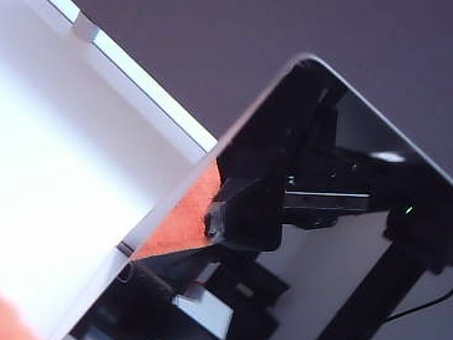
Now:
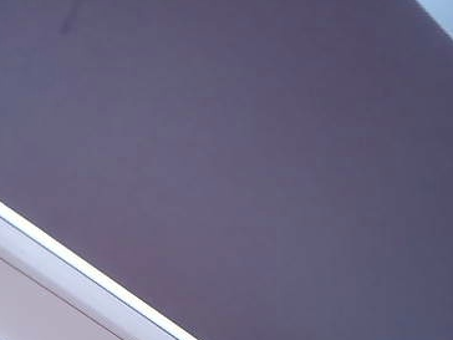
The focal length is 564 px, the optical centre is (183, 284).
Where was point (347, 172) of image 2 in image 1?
out of view
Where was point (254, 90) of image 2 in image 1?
out of view
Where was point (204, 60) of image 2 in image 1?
out of view
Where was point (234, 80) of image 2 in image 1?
out of view
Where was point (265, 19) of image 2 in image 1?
out of view
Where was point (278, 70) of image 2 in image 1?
out of view
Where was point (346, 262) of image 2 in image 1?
out of view
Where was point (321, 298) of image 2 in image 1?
out of view
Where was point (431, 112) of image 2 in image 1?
out of view
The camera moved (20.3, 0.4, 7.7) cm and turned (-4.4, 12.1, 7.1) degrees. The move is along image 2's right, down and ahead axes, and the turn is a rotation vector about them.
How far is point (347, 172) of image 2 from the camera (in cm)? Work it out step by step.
Match in image 1: out of view, so can't triangulate
Depth by eye ≈ 42.7 cm
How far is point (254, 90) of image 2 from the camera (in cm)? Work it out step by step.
Match in image 1: out of view, so can't triangulate
Depth by eye ≈ 40.0 cm
